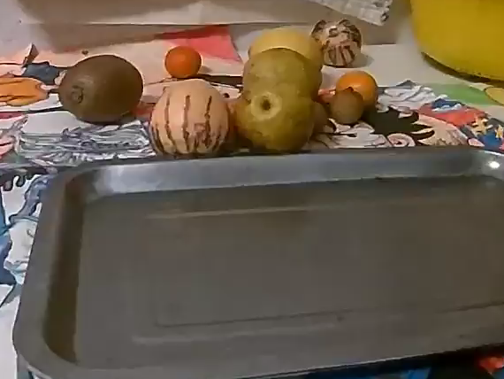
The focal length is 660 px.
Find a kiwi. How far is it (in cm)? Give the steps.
Position in the image: (101, 87)
Edges: (57, 89), (142, 89)
Apparent size = 142 − 57 = 85 px
Real size ≈ 6.4 cm
Distance = focal length × real size ÷ apparent size = 660 × 6.4 ÷ 85 = 49.7 cm
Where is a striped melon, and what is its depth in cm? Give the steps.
Position in the image: (188, 119)
Edges: (149, 122), (230, 114)
Apparent size = √((230 − 149)² + (122 − 114)²) = 81 px
Real size ≈ 5.0 cm
Distance = focal length × real size ÷ apparent size = 660 × 5.0 ÷ 81 = 40.7 cm
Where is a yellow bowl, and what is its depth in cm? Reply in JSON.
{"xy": [490, 24], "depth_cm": 53.0}
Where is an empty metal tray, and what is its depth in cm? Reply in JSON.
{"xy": [326, 359], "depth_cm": 22.5}
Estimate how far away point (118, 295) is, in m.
0.291
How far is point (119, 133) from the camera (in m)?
0.473
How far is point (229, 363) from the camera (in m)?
0.224
